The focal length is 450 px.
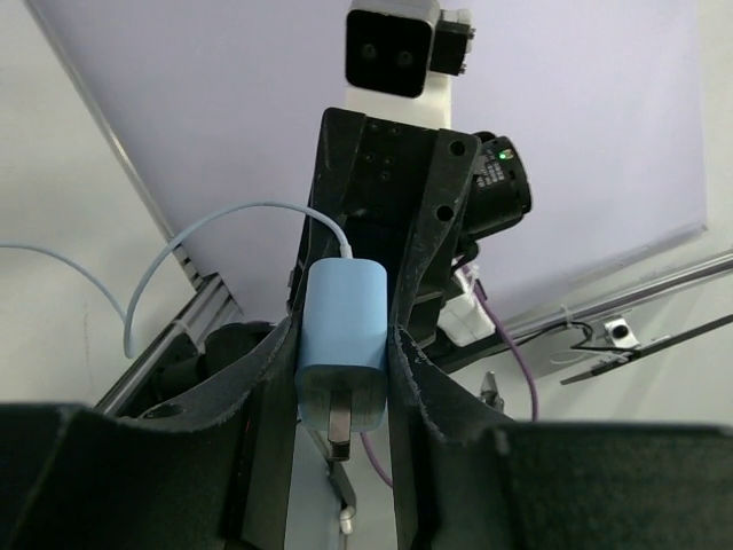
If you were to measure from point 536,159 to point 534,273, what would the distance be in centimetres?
20.0

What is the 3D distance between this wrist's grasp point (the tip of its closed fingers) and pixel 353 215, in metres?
0.07

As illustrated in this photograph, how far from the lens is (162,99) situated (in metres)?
0.67

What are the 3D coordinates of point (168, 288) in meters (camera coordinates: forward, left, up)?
(0.633, 0.278, -0.015)

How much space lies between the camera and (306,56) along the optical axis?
64.7 centimetres

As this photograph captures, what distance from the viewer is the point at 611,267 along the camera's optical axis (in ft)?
2.61

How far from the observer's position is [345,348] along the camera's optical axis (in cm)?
12.6

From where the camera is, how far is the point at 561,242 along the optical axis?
77.6cm

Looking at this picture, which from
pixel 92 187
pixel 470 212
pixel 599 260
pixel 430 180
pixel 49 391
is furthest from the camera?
pixel 599 260

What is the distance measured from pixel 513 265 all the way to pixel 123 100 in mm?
687

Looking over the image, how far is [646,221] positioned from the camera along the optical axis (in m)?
0.76

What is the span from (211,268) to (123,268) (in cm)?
23.1

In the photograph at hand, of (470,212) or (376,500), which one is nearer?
(470,212)

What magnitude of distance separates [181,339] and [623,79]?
2.455 ft

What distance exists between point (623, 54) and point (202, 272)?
0.75 metres

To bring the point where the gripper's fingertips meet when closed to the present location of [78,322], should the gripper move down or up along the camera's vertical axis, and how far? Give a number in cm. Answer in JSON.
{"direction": "down", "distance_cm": 2.8}

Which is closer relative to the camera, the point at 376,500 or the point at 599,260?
the point at 599,260

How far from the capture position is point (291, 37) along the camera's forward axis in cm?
63.8

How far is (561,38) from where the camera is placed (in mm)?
650

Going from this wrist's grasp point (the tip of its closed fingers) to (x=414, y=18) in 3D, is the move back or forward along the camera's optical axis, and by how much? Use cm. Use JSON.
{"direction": "forward", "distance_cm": 4.9}

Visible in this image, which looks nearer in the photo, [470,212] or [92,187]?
[470,212]

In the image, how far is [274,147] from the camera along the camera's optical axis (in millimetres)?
697

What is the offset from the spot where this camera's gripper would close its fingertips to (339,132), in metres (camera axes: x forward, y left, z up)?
(0.059, 0.006, 0.085)

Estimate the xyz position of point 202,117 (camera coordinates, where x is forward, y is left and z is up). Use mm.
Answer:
(681, 249, 245)

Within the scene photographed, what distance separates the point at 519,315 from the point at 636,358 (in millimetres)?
213

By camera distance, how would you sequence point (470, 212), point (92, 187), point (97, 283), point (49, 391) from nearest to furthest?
point (470, 212), point (49, 391), point (97, 283), point (92, 187)

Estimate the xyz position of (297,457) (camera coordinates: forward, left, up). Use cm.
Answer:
(81.8, 12.4, -32.9)
